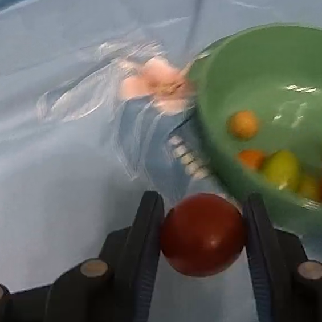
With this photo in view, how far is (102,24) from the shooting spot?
1.395 ft

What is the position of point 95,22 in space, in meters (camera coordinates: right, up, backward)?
(-0.090, 0.181, -0.431)

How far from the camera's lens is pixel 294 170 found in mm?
234

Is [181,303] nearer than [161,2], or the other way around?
[181,303]

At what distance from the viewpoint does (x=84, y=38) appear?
0.41 metres

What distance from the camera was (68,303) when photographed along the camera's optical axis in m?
0.07

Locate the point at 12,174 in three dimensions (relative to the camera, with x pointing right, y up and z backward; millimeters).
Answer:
(-136, -15, -298)

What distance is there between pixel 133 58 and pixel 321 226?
0.835 feet

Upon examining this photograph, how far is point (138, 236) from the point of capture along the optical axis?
97 millimetres

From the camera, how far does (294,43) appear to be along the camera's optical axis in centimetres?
31.4

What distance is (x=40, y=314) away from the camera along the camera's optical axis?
0.07m

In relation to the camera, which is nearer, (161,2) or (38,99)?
(38,99)

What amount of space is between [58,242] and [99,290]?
0.20m

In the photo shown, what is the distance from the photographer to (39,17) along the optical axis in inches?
17.60

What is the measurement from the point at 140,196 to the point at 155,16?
0.856 ft

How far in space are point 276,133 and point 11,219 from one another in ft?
0.84

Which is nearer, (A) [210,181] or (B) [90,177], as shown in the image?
(A) [210,181]
